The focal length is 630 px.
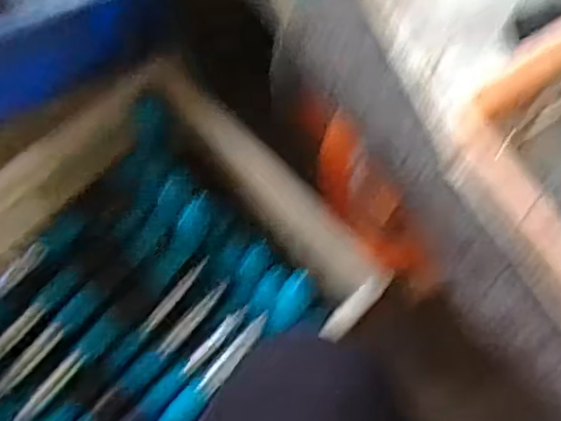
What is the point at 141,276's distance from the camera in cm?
78.6

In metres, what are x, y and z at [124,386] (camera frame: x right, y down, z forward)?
(-0.184, 0.209, 0.767)

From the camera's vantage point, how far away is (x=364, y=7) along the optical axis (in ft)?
1.176

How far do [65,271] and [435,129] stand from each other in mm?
571

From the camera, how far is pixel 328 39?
35.8 centimetres

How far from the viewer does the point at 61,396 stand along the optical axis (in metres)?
0.741

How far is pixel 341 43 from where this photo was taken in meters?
0.357

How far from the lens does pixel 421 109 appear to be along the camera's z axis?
1.112 ft

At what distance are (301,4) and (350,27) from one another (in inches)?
1.31

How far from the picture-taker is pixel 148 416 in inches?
29.87

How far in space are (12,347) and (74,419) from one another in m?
0.111

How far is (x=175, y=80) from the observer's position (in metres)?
0.701

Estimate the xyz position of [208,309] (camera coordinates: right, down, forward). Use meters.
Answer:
(-0.088, 0.123, 0.794)

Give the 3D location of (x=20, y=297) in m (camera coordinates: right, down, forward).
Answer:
(-0.304, 0.101, 0.758)

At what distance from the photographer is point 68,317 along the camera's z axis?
2.510 feet
